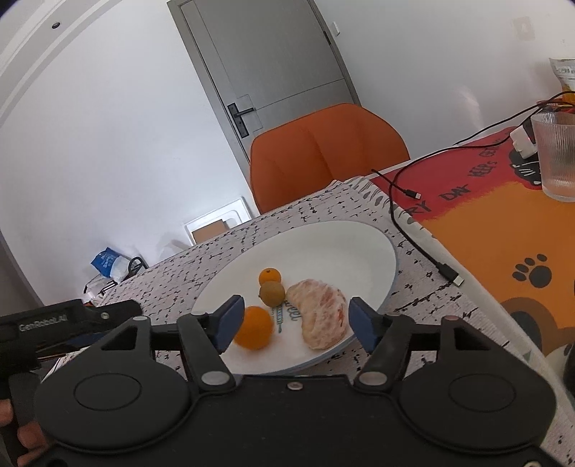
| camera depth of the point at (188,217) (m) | 1.78 |
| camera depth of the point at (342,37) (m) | 1.25 |
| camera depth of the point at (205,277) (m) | 0.40 |
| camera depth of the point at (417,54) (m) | 0.77 |
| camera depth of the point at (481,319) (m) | 0.15 |
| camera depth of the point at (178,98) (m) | 1.46 |
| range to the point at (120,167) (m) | 1.58 |
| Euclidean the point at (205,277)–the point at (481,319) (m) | 0.37 |
